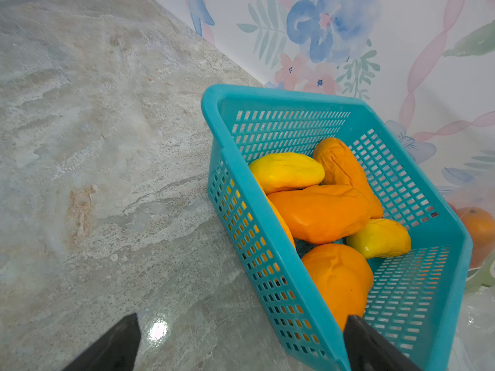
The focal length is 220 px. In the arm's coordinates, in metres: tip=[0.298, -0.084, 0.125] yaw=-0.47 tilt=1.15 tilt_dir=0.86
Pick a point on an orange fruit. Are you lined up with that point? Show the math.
Orange fruit: pixel (340, 271)
Going straight down, the gripper lands at: (175, 344)
Offset right in the image ~ 0.130 m
Offset up in the image ~ 0.055 m
Image right, in the arm's axes = (cos(yaw), sin(yaw)) = (cos(-0.47), sin(-0.47)) = (0.892, -0.453)
Image up, in the arm's axes = (-sin(yaw), cos(yaw)) = (0.453, 0.892)
Move = offset right * image right + offset up * image up = 0.130 * (0.892, -0.453) + 0.055 * (0.453, 0.892) = (0.141, -0.010) m
New position = tip + move = (0.298, -0.084) + (0.141, -0.010) = (0.439, -0.094) m
Length of the move = sqrt(0.141**2 + (-0.010)**2) = 0.141 m
Lined up (within 0.02 m)? 0.141 >= 0.02, so no
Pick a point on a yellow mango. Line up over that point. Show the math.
Yellow mango: pixel (283, 170)
Going straight down, the gripper lands at: (175, 344)
Offset right in the image ~ 0.087 m
Offset up in the image ~ 0.167 m
Image right, in the arm's axes = (cos(yaw), sin(yaw)) = (cos(-0.47), sin(-0.47)) = (0.892, -0.453)
Image up, in the arm's axes = (-sin(yaw), cos(yaw)) = (0.453, 0.892)
Move = offset right * image right + offset up * image up = 0.087 * (0.892, -0.453) + 0.167 * (0.453, 0.892) = (0.153, 0.110) m
New position = tip + move = (0.298, -0.084) + (0.153, 0.110) = (0.451, 0.026) m
Length of the move = sqrt(0.153**2 + 0.110**2) = 0.188 m
Lined up before moving (within 0.02 m)? 0.188 >= 0.02, so no
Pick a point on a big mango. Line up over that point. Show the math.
Big mango: pixel (324, 213)
Going straight down, the gripper lands at: (175, 344)
Offset right in the image ~ 0.137 m
Offset up in the image ~ 0.123 m
Image right, in the arm's axes = (cos(yaw), sin(yaw)) = (cos(-0.47), sin(-0.47)) = (0.892, -0.453)
Image up, in the arm's axes = (-sin(yaw), cos(yaw)) = (0.453, 0.892)
Move = offset right * image right + offset up * image up = 0.137 * (0.892, -0.453) + 0.123 * (0.453, 0.892) = (0.178, 0.048) m
New position = tip + move = (0.298, -0.084) + (0.178, 0.048) = (0.476, -0.036) m
Length of the move = sqrt(0.178**2 + 0.048**2) = 0.184 m
Lined up before moving (within 0.02 m)? 0.184 >= 0.02, so no
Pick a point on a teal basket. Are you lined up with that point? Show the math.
Teal basket: pixel (261, 121)
Going straight down, the gripper lands at: (175, 344)
Offset right in the image ~ 0.038 m
Offset up in the image ~ 0.189 m
Image right, in the arm's axes = (cos(yaw), sin(yaw)) = (cos(-0.47), sin(-0.47)) = (0.892, -0.453)
Image up, in the arm's axes = (-sin(yaw), cos(yaw)) = (0.453, 0.892)
Move = offset right * image right + offset up * image up = 0.038 * (0.892, -0.453) + 0.189 * (0.453, 0.892) = (0.120, 0.151) m
New position = tip + move = (0.298, -0.084) + (0.120, 0.151) = (0.418, 0.067) m
Length of the move = sqrt(0.120**2 + 0.151**2) = 0.193 m
Lined up (within 0.02 m)? 0.193 >= 0.02, so no
